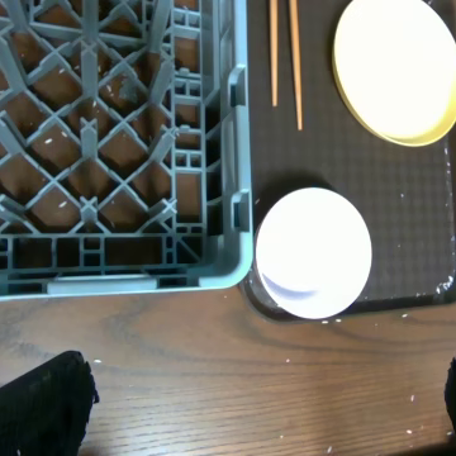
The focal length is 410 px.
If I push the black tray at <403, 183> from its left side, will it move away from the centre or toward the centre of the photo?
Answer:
away from the centre
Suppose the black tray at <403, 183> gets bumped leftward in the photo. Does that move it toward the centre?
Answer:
yes
